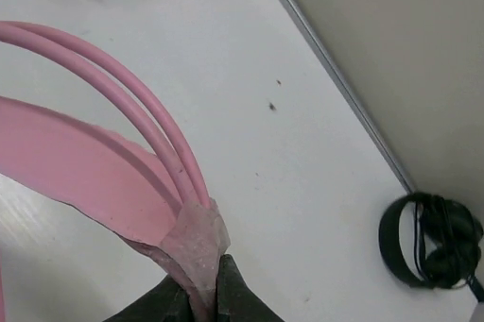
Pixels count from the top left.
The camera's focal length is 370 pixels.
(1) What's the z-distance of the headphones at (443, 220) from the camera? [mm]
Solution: Roughly 605 mm.
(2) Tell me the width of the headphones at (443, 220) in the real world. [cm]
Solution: That'd be about 16.5 cm.
